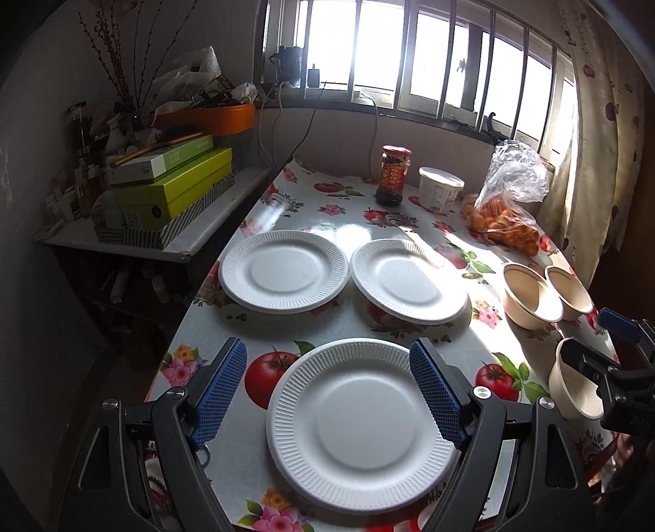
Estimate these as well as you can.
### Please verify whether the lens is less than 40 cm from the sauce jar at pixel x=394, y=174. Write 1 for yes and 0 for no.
0

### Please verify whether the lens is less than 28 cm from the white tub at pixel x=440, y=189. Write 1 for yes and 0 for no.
0

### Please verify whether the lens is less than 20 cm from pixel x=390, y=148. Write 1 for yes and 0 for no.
0

